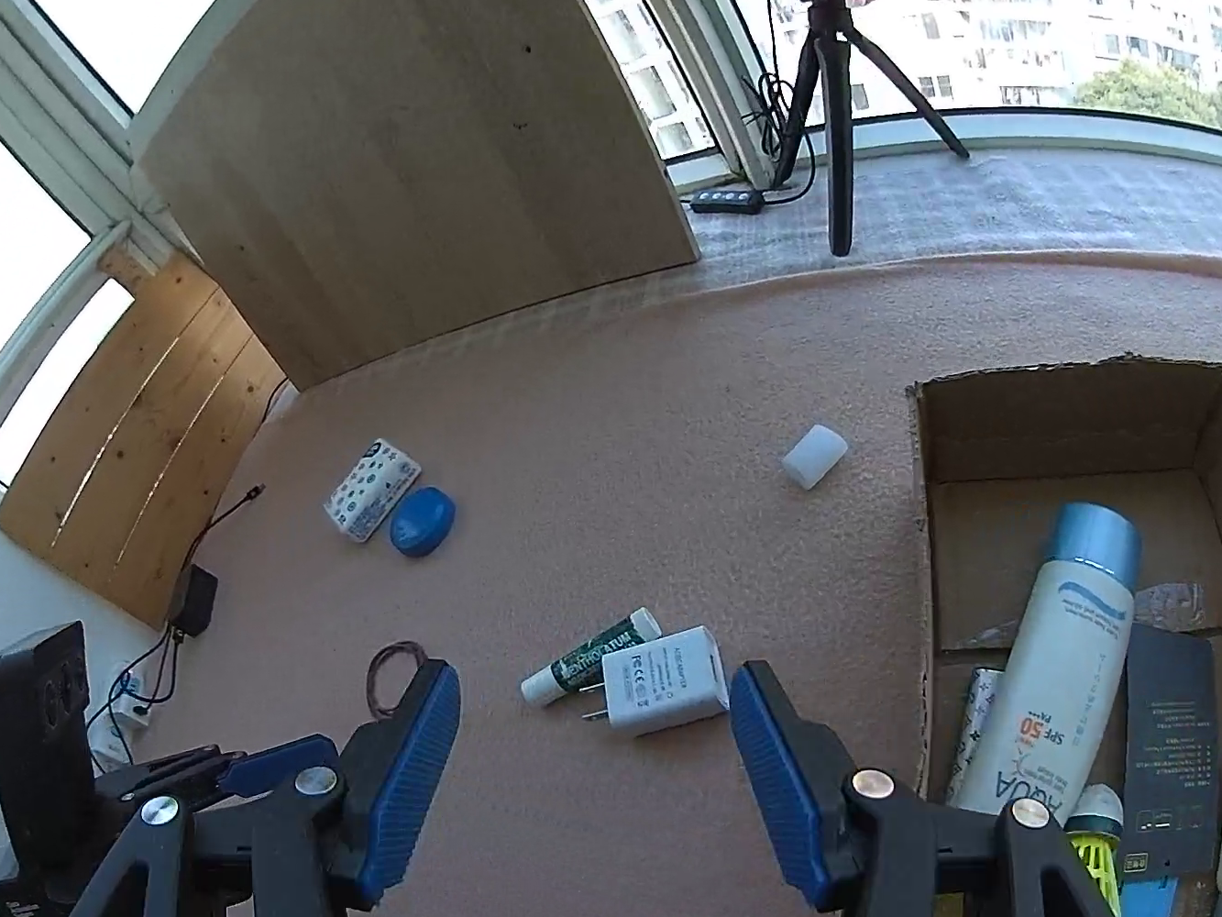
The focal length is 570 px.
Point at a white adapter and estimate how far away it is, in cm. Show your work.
Position in the image: (668, 680)
Endpoints: (641, 644), (663, 728)
Span in the image = √((663 - 641)² + (728 - 644)²) = 87 px
Physical span ≈ 3.7 cm
Depth = focal length · physical span / span in the image = 570 · 3.7 / 87 = 24.2 cm
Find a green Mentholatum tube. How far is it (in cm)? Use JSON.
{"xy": [571, 672], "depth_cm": 25.4}
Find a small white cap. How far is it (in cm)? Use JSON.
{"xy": [820, 448], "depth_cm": 25.4}
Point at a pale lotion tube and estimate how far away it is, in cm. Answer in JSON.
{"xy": [1060, 680], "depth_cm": 13.1}
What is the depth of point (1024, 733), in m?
0.130
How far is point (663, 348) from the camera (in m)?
0.363
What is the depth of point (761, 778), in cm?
8.6
